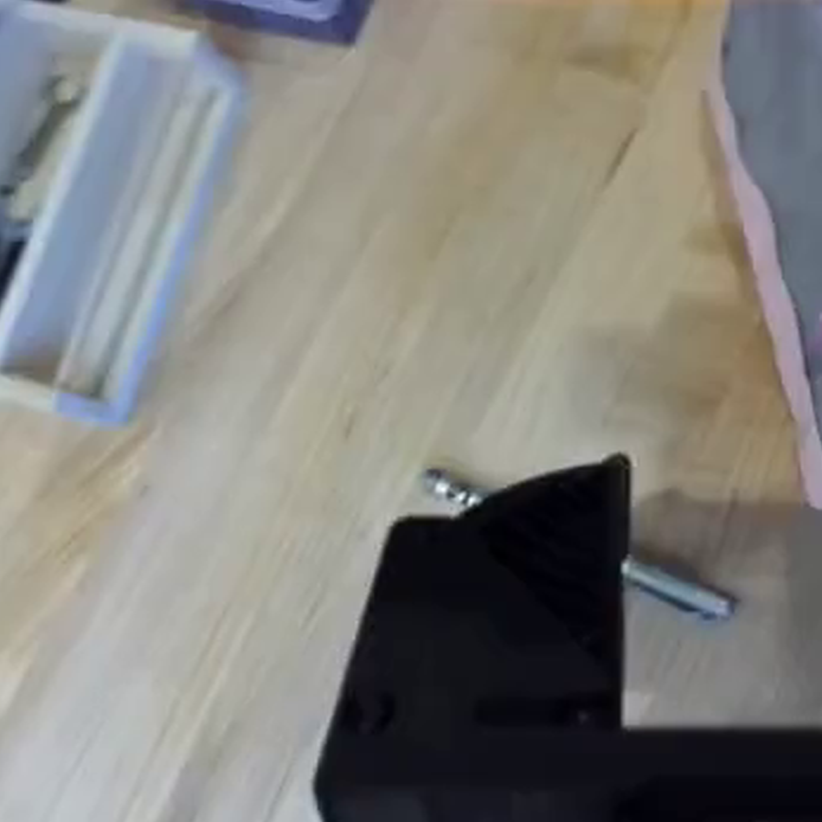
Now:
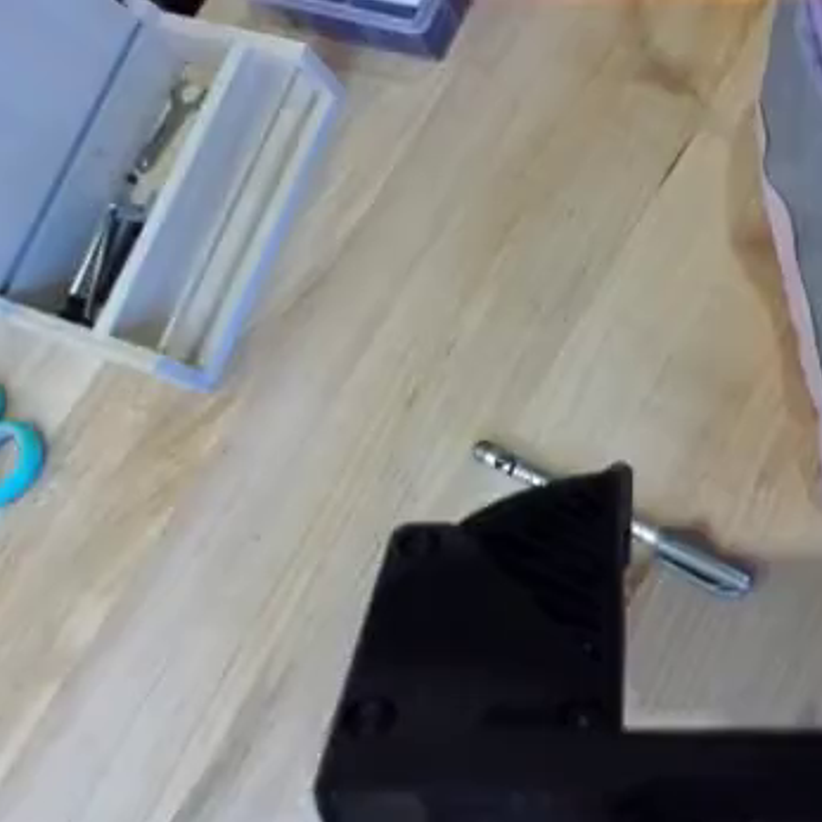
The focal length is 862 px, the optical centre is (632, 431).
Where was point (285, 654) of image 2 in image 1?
[228, 715]
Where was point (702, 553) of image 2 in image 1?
[679, 580]
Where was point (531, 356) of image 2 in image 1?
[478, 374]
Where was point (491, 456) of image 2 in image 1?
[443, 485]
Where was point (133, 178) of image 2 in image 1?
[10, 190]
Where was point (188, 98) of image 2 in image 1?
[65, 96]
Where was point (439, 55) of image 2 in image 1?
[350, 41]
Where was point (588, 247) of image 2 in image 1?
[533, 251]
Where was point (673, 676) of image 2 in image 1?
[653, 715]
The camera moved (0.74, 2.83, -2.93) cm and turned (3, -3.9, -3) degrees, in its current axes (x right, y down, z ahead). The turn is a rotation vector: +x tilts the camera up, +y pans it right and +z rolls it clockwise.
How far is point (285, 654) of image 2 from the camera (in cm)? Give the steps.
Same point in image 1: (228, 715)
Lens distortion: small
Corrected for the turn = (228, 715) rotated by (-3, 3.9, 3) degrees = (276, 737)
Shift in y = 737 - 654 = 83 px
Pixels from centre = 737 - 431 = 306 px
Depth = (focal length * move down - pixels from centre * move ahead) / shift = (862 * 2.83 - 306 * (-2.93)) / 83 = (2439.46 - (-896.58)) / 83 = 3336.04 / 83 = 40.2 cm
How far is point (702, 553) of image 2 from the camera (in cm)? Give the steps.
Same point in image 1: (679, 580)
Lens distortion: small
Corrected for the turn = (679, 580) rotated by (-3, 3.9, 3) degrees = (730, 632)
Shift in y = 632 - 553 = 79 px
Pixels from centre = 632 - 431 = 201 px
Depth = (focal length * move down - pixels from centre * move ahead) / shift = (862 * 2.83 - 201 * (-2.93)) / 79 = (2439.46 - (-588.93)) / 79 = 3028.39 / 79 = 38.3 cm
